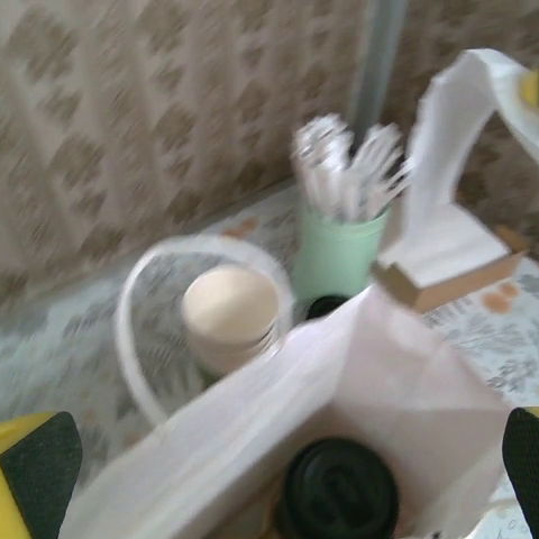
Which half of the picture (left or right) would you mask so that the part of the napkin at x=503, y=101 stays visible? left
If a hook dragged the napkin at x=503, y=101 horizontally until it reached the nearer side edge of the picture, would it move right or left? right
